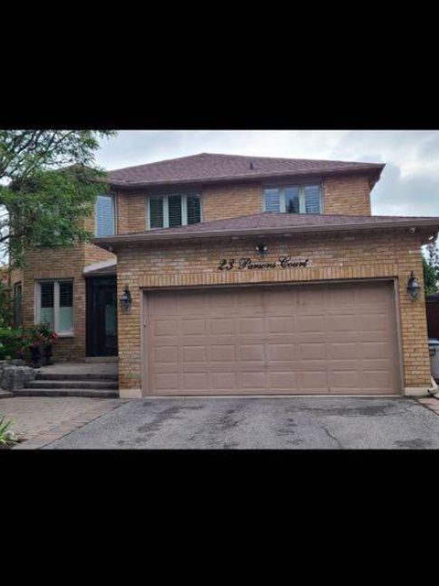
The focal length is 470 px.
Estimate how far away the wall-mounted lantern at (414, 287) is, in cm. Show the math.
Edge pixels: (415, 275), (411, 298)
Real span ≈ 32.1 cm
Apparent span = √((415 − 411)² + (298 − 275)²) = 23 px
Distance = focal length × real span ÷ apparent span = 470 × 32.1 ÷ 23 = 656.0 cm
